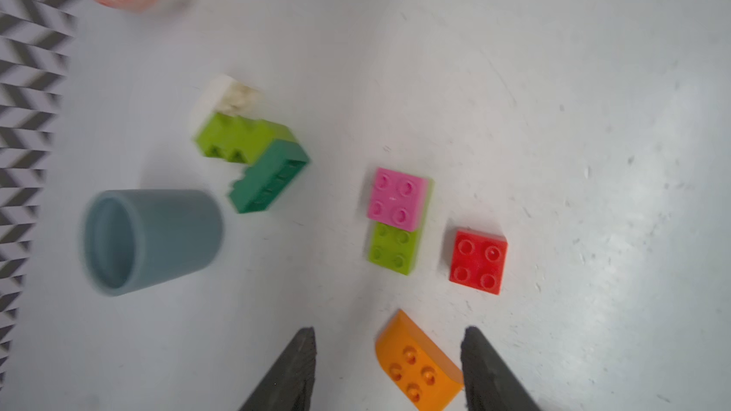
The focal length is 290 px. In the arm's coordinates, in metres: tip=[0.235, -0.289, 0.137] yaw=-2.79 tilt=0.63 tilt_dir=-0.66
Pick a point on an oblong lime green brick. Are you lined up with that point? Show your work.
Oblong lime green brick: pixel (393, 253)
Spot straight below the gripper: (433, 257)
Offset right in the image ≈ -0.023 m
Offset up in the image ≈ 0.004 m
Image right, in the arm's axes = (cos(yaw), sin(yaw)) = (cos(-2.79), sin(-2.79)) = (-0.939, -0.344)
Image up, in the arm's axes = (-sin(yaw), cos(yaw)) = (0.344, -0.939)
Move = offset right · image right + offset up · image up = -0.023 · (-0.939, -0.344) + 0.004 · (0.344, -0.939) = (0.023, 0.004) m
Target = tip + move = (0.235, -0.289) + (0.023, 0.004) = (0.258, -0.285) m
Length of the move = √(0.023² + 0.004²) = 0.023 m
Lined up (within 0.02 m)? 0.023 ≥ 0.02, so no
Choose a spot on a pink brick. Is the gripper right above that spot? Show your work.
Pink brick: pixel (397, 198)
Spot straight below the gripper: (433, 257)
Offset right in the image ≈ -0.017 m
Offset up in the image ≈ 0.039 m
Image right, in the arm's axes = (cos(yaw), sin(yaw)) = (cos(-2.79), sin(-2.79)) = (-0.939, -0.344)
Image up, in the arm's axes = (-sin(yaw), cos(yaw)) = (0.344, -0.939)
Move = offset right · image right + offset up · image up = -0.017 · (-0.939, -0.344) + 0.039 · (0.344, -0.939) = (0.029, -0.031) m
Target = tip + move = (0.235, -0.289) + (0.029, -0.031) = (0.264, -0.320) m
Length of the move = √(0.029² + (-0.031)²) = 0.042 m
Lined up (within 0.02 m)? 0.042 ≥ 0.02, so no
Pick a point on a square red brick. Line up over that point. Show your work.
Square red brick: pixel (477, 261)
Spot straight below the gripper: (433, 257)
Offset right in the image ≈ 0.030 m
Offset up in the image ≈ 0.005 m
Image right, in the arm's axes = (cos(yaw), sin(yaw)) = (cos(-2.79), sin(-2.79)) = (-0.939, -0.344)
Image up, in the arm's axes = (-sin(yaw), cos(yaw)) = (0.344, -0.939)
Move = offset right · image right + offset up · image up = 0.030 · (-0.939, -0.344) + 0.005 · (0.344, -0.939) = (-0.026, -0.015) m
Target = tip + move = (0.235, -0.289) + (-0.026, -0.015) = (0.209, -0.304) m
Length of the move = √((-0.026)² + (-0.015)²) = 0.030 m
Already lined up (within 0.02 m)? 0.030 ≥ 0.02, so no
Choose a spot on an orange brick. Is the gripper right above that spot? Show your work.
Orange brick: pixel (416, 369)
Spot straight below the gripper: (433, 257)
Offset right in the image ≈ -0.008 m
Offset up in the image ≈ -0.061 m
Image right, in the arm's axes = (cos(yaw), sin(yaw)) = (cos(-2.79), sin(-2.79)) = (-0.939, -0.344)
Image up, in the arm's axes = (-sin(yaw), cos(yaw)) = (0.344, -0.939)
Move = offset right · image right + offset up · image up = -0.008 · (-0.939, -0.344) + (-0.061) · (0.344, -0.939) = (-0.013, 0.060) m
Target = tip + move = (0.235, -0.289) + (-0.013, 0.060) = (0.222, -0.229) m
Length of the move = √((-0.013)² + 0.060²) = 0.061 m
Lined up (within 0.02 m)? 0.061 ≥ 0.02, so no
